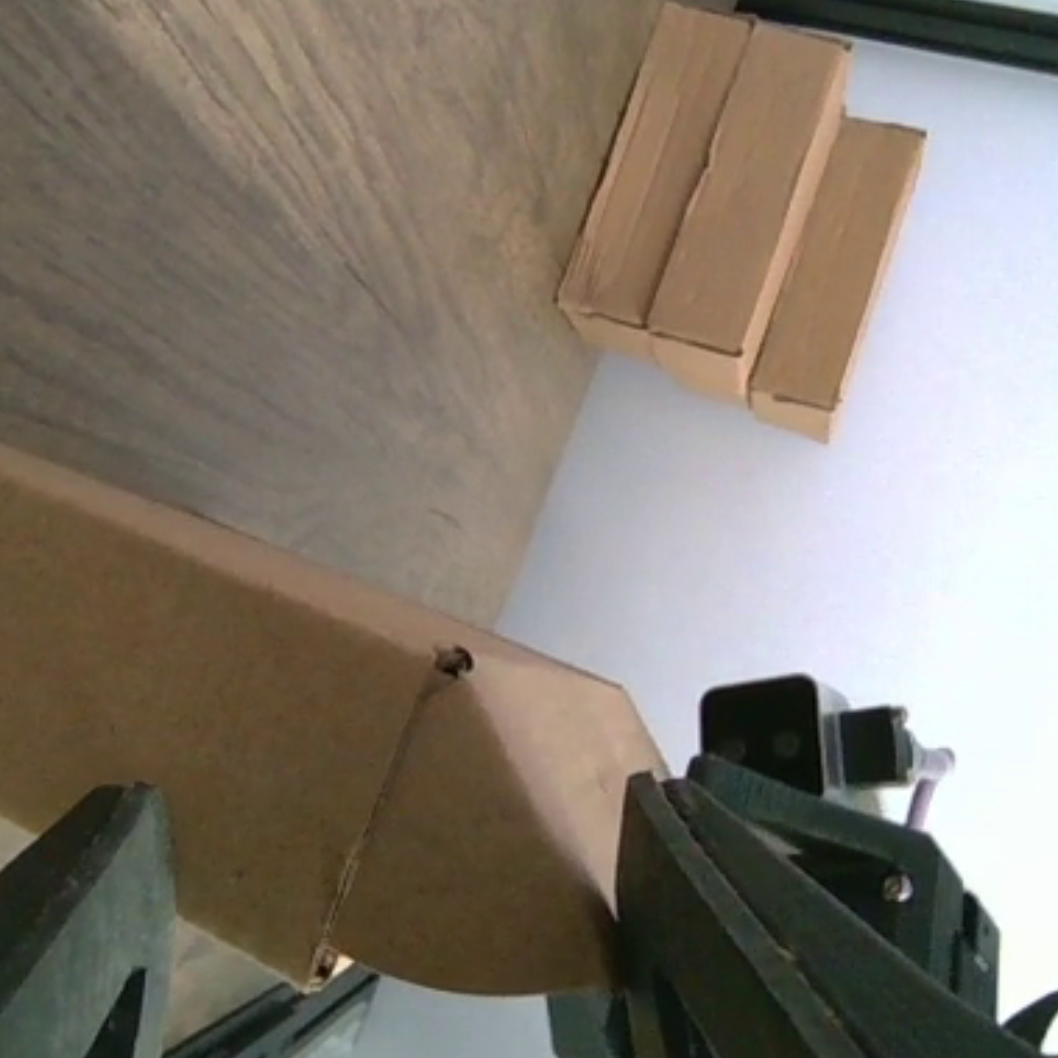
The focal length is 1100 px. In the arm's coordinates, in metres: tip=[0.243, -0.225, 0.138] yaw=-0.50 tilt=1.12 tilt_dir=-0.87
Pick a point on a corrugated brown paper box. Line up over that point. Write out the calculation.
Corrugated brown paper box: pixel (37, 632)
Where the gripper would land: (360, 827)
Offset right in the picture ≈ 0.003 m
Offset up in the picture ≈ 0.003 m
Picture right, in the arm's axes = (cos(yaw), sin(yaw)) = (cos(-0.50), sin(-0.50)) = (0.878, -0.479)
Picture up, in the arm's axes = (-sin(yaw), cos(yaw)) = (0.479, 0.878)
Move = offset right × picture right + offset up × picture up = 0.003 × (0.878, -0.479) + 0.003 × (0.479, 0.878) = (0.004, 0.001) m
Target = tip + move = (0.243, -0.225) + (0.004, 0.001) = (0.247, -0.224) m
Distance to move = √(0.004² + 0.001²) = 0.004 m
Lined up to begin with (within 0.02 m)? 0.004 < 0.02, so yes
